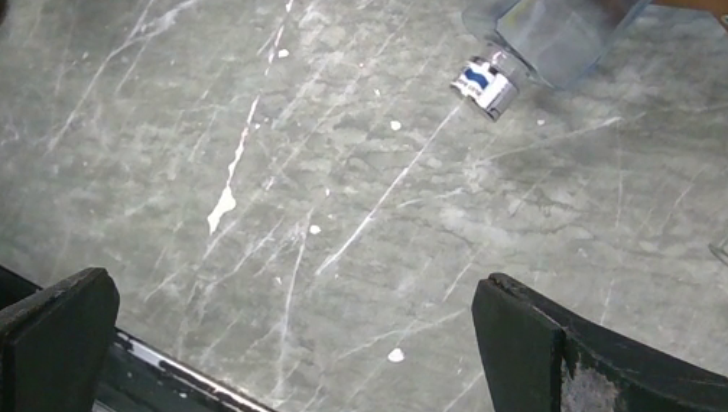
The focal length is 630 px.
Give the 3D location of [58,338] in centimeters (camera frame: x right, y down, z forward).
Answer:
(-5.8, 2.5, 11.4)

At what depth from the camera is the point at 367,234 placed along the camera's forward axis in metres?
0.44

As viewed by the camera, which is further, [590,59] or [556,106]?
[556,106]

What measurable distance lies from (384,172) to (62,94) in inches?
12.72

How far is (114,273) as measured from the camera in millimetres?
512

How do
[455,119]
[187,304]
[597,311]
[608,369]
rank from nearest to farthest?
[608,369], [597,311], [455,119], [187,304]

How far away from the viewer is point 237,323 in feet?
1.54

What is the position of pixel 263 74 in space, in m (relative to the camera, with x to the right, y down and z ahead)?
(-0.080, -0.104, 0.490)

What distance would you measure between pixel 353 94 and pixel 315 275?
0.14m

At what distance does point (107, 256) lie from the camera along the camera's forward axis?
517 millimetres

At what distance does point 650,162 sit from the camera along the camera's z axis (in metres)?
0.39

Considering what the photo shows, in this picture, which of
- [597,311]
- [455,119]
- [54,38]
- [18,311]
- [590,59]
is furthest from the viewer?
[54,38]

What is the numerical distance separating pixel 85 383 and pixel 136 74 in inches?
17.89

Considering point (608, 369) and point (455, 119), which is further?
point (455, 119)

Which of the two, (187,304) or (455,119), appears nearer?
(455,119)

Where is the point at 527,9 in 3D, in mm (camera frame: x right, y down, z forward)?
(83, -100, 326)

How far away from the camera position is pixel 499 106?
351 millimetres

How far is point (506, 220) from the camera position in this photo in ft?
1.36

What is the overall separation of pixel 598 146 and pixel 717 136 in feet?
0.21

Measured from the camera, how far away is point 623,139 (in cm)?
39.9

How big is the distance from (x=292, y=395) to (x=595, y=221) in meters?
0.24

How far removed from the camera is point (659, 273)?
1.254 ft

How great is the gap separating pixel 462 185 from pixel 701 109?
14.7 centimetres
